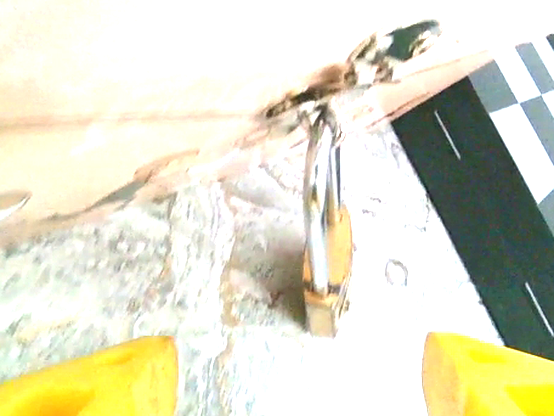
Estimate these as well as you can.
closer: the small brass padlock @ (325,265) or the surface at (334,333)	The small brass padlock @ (325,265)
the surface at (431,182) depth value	0.21 m
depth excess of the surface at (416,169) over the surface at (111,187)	0.12 m
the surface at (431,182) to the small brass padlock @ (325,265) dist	0.11 m
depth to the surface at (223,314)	0.13 m
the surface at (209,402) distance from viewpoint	0.12 m
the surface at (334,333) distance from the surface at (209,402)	0.04 m
